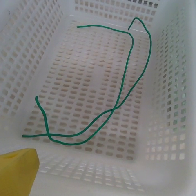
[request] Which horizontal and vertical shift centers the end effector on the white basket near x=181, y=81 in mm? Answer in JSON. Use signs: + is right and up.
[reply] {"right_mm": 83, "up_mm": 0}
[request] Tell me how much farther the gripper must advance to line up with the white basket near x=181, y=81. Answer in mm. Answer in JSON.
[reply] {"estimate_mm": 132}
